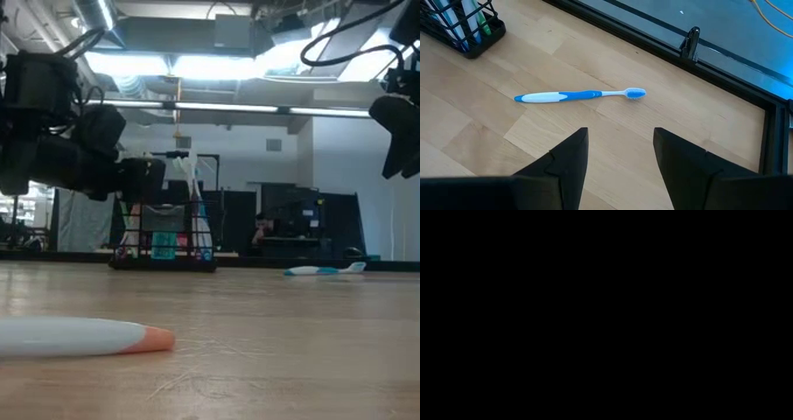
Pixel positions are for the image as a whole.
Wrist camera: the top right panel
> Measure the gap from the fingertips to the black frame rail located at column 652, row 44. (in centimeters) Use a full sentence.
Measured from the fingertips, the black frame rail located at column 652, row 44 is 24.8 cm away.
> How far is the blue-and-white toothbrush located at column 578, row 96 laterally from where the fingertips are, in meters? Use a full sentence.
The left/right displacement of the blue-and-white toothbrush located at column 578, row 96 relative to the tool tip is 0.049 m left.
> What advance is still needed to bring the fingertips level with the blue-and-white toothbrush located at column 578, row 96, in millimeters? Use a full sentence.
The gripper's remaining advance to be level with the blue-and-white toothbrush located at column 578, row 96 is 154 mm.
